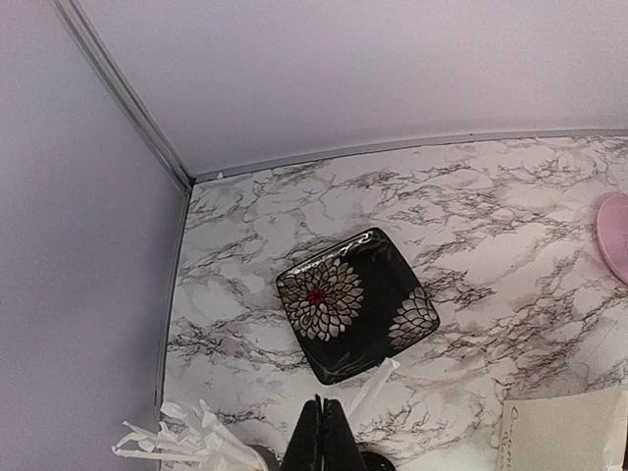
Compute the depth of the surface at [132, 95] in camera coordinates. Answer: Approximately 522 mm
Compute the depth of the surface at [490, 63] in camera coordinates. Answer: Approximately 488 mm
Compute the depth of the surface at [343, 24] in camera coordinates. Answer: Approximately 444 mm
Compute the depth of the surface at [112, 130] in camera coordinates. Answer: Approximately 497 mm
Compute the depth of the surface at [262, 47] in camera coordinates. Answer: Approximately 477 mm
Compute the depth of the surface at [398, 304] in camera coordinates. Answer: Approximately 473 mm
